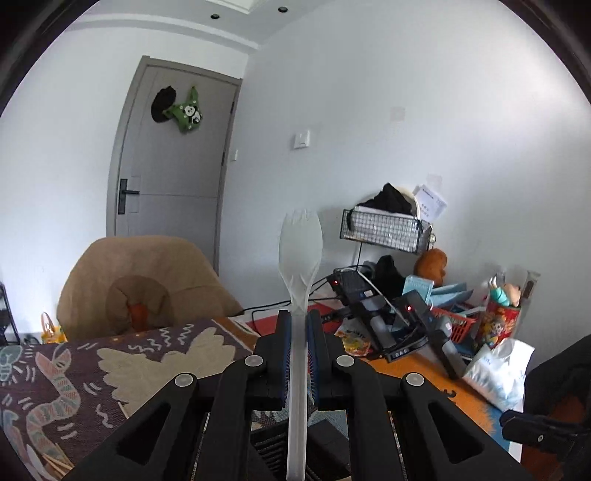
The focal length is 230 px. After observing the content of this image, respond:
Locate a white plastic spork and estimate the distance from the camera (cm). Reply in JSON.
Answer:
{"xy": [300, 251], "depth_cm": 13.1}

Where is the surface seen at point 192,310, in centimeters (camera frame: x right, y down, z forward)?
(-26.6, 13.4, 52.7)

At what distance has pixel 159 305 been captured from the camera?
52.5cm

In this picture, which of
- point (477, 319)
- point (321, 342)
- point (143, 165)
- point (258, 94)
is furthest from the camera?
point (258, 94)

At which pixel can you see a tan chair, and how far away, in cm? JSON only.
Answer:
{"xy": [140, 285], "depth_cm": 51.4}

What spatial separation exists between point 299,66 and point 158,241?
119.3 cm

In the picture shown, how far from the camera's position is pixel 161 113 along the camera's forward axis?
1095 millimetres

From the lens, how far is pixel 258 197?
50.48 inches

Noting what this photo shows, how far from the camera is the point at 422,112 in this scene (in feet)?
1.896

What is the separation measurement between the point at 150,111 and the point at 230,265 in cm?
127.4

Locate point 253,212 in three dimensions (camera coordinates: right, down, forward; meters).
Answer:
(-0.258, -0.269, 1.321)

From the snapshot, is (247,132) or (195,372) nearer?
(195,372)

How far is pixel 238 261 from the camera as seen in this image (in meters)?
1.498

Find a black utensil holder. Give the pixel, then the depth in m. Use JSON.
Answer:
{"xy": [328, 446], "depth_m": 0.112}

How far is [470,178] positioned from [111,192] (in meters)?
1.803

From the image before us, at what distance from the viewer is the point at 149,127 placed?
1100 mm

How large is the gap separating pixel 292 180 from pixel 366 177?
404mm

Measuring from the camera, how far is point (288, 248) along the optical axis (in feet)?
0.434

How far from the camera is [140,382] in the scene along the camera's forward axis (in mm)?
247

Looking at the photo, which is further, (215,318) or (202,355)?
(215,318)
